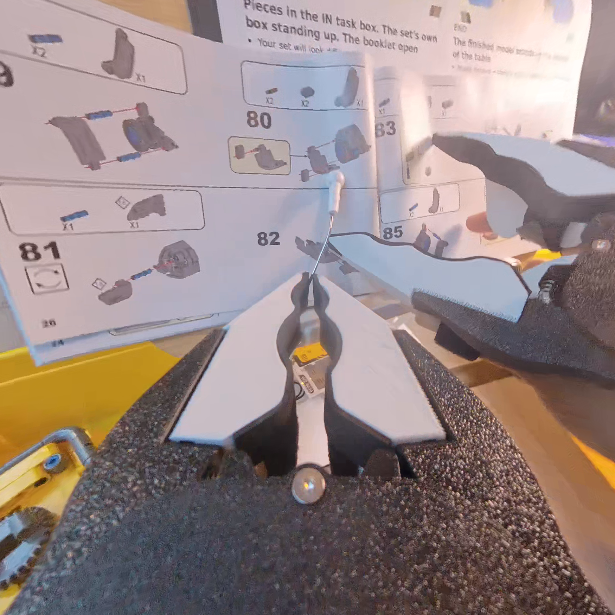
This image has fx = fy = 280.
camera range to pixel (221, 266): 15 centimeters
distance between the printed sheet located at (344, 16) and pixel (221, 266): 14 centimeters
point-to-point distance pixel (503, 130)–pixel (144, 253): 25 centimeters
